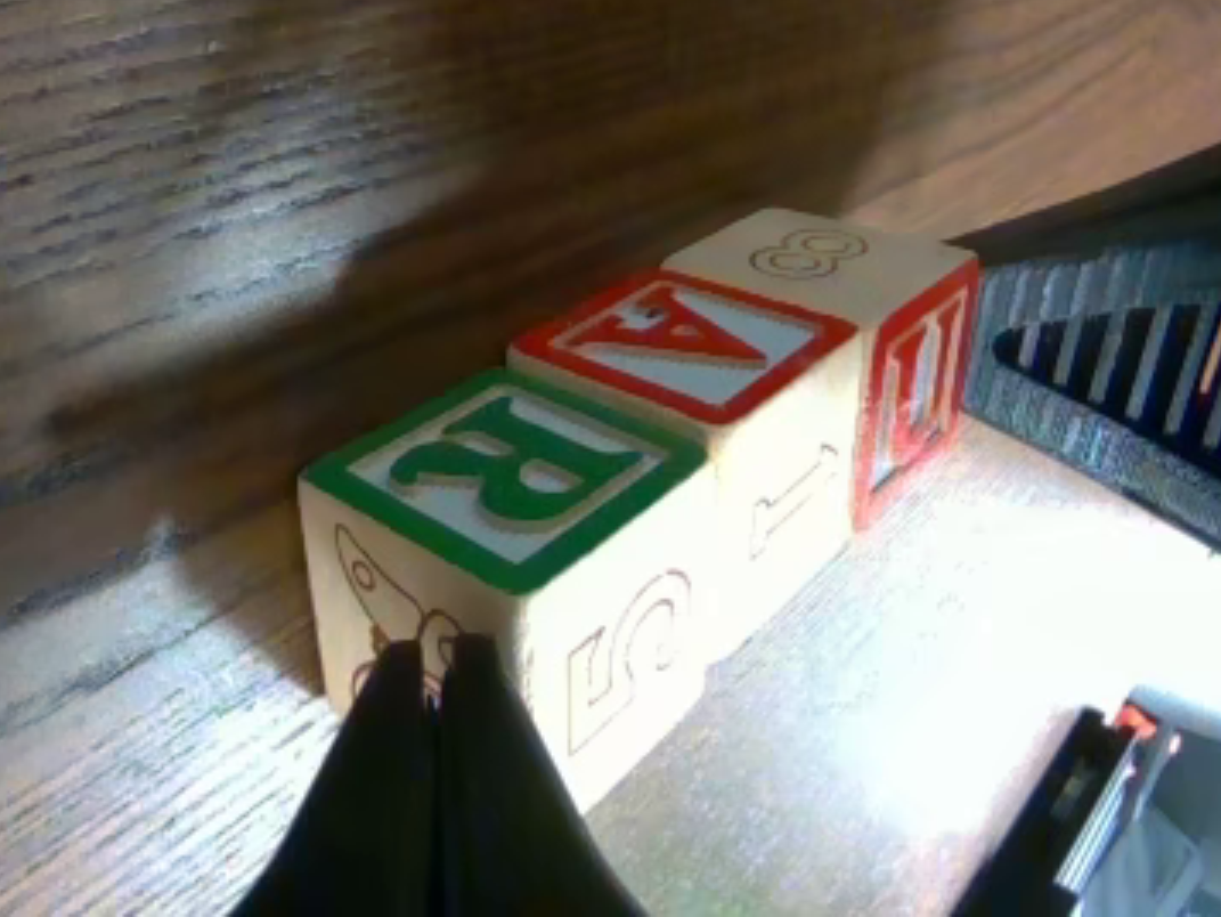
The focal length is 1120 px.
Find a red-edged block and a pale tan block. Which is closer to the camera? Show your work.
Red-edged block: pixel (685, 340), depth ≈ 12.6 cm
Pale tan block: pixel (501, 521), depth ≈ 10.1 cm
Depths: 10.1 < 12.6
Closer to the camera: pale tan block
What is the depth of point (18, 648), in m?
0.093
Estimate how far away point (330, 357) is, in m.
0.109
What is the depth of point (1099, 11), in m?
0.250
